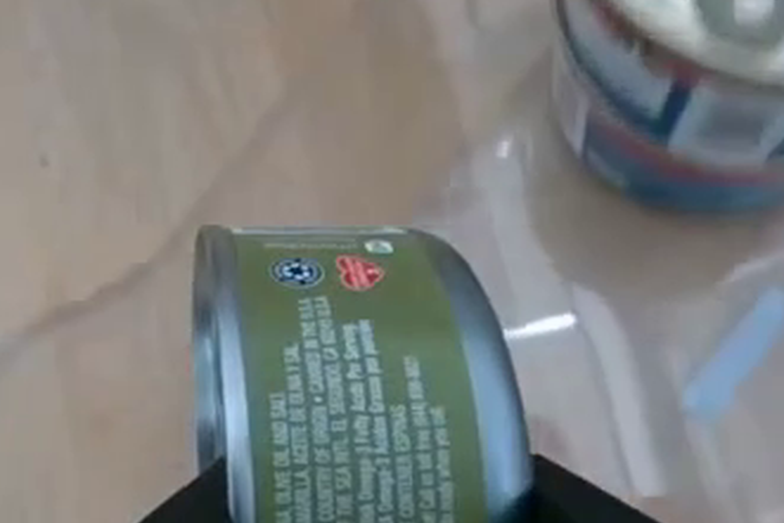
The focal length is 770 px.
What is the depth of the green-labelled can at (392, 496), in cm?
8.9
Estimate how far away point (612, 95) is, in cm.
15.2
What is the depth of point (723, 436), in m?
0.192
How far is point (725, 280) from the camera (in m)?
0.197
